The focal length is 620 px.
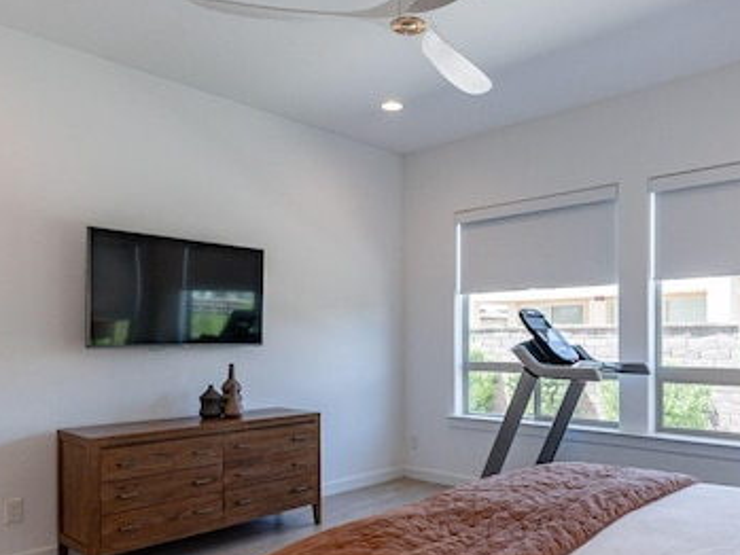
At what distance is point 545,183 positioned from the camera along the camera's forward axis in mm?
4464

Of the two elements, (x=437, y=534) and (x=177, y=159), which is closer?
(x=437, y=534)

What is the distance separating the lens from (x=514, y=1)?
296 centimetres

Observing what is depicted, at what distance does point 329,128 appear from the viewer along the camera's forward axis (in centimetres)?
488

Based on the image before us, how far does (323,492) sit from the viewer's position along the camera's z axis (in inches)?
182

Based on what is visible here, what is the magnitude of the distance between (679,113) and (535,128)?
1.05 metres

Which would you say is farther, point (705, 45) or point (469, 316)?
point (469, 316)

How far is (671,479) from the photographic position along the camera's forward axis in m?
2.34

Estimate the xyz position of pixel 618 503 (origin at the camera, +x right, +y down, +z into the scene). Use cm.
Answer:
(85, 77, 199)

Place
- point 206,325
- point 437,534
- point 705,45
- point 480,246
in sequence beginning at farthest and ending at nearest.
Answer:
1. point 480,246
2. point 206,325
3. point 705,45
4. point 437,534

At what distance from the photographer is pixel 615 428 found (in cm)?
396

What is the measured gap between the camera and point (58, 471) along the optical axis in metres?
3.43

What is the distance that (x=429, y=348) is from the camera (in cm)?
518

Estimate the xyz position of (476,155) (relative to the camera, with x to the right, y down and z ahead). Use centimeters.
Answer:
(87, -96, 496)

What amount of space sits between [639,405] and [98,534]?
320cm

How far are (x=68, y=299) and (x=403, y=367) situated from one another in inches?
108

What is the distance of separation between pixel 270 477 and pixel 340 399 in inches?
46.3

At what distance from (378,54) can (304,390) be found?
7.92ft

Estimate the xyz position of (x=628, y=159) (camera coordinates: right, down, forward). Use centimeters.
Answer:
(172, -77, 401)

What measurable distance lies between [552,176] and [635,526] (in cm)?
305

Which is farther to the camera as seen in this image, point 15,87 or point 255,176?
point 255,176

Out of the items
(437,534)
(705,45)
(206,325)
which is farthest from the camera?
(206,325)

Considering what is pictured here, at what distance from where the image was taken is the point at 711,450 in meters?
3.48
